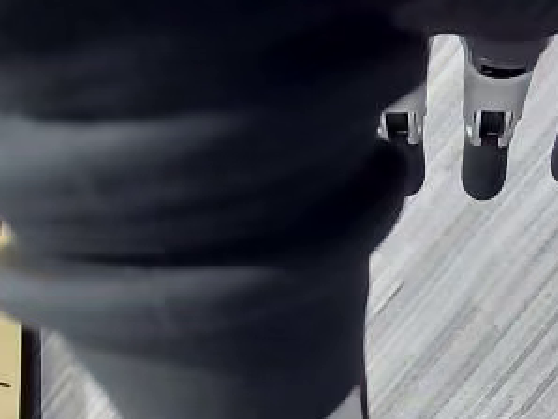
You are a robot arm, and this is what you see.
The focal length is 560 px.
what depth is the point at (233, 212) at
No need to be exact. Say it as you would aloud.
Answer: Seven centimetres
What's the 3D distance the point at (233, 212) to the point at (379, 62)? No need to be exact. Say it as you would aloud.
Answer: Two centimetres
Where along the depth axis is the point at (379, 62), counting from the camera? No need to be exact. Say it as you would aloud.
Answer: Six centimetres
How far into the scene is the point at (313, 199), counting from the camera? No need to be exact. Say it as you would aloud.
Answer: Seven centimetres
From the camera, how far is the point at (171, 275)? No need to be exact. Say it as you would aloud.
Answer: Seven centimetres
Looking at this photo, is the point at (555, 401) farther from the camera than the point at (249, 81)? Reply YES or NO.
Answer: YES
Any idea how far the point at (555, 401) is from the point at (38, 356)? No need to be exact. Say it as you would aloud.
Answer: One hundred fifty centimetres
